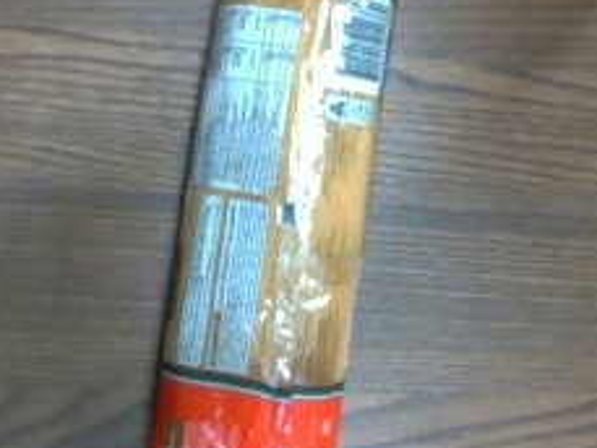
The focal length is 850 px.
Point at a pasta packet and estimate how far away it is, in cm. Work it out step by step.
Position in the image: (246, 431)
Endpoints: (190, 167), (368, 192)
Apparent size = √((368 − 190)² + (192 − 167)²) = 180 px
Physical size ≈ 7.9 cm
Distance = focal length × physical size ÷ apparent size = 850 × 7.9 ÷ 180 = 37.3 cm
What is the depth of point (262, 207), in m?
0.36
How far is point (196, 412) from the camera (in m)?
0.36
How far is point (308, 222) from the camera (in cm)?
36.5
